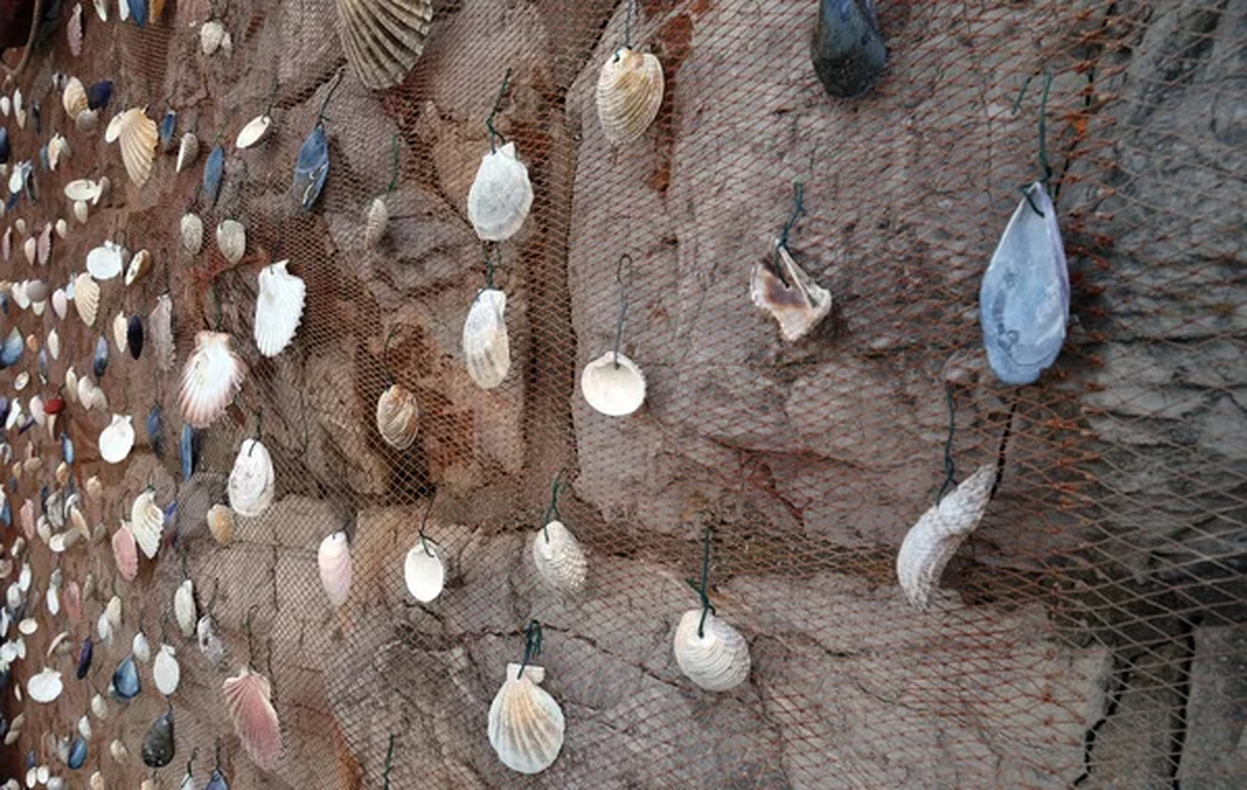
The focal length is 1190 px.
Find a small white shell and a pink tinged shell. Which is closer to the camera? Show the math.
Small white shell: at (526, 722), depth ≈ 50.5 cm
Pink tinged shell: at (254, 716), depth ≈ 66.1 cm
Compare the depths: 50.5 < 66.1
Answer: small white shell
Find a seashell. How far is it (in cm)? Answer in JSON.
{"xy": [1025, 294], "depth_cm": 37.0}
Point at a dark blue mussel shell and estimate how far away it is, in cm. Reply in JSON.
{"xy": [312, 167], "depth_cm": 61.0}
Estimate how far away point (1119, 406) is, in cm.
37.5
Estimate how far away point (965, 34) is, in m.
0.400
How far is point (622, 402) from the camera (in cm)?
48.4
